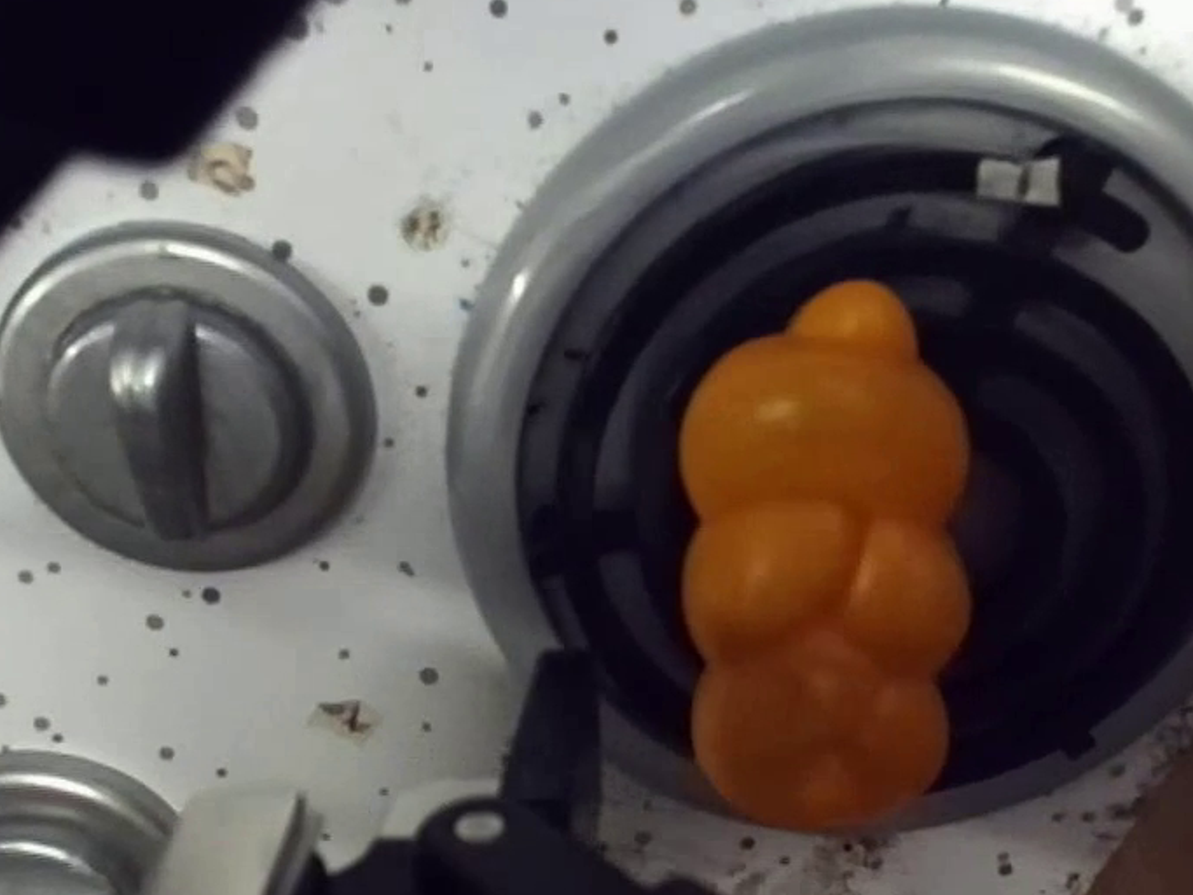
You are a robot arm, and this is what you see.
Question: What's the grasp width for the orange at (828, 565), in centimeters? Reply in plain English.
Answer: Maybe 3.7cm.

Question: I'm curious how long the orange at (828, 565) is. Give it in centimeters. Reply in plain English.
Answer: Roughly 7.5cm.

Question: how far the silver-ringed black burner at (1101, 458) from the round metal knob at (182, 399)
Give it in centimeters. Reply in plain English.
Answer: About 13.4cm, straight-line.

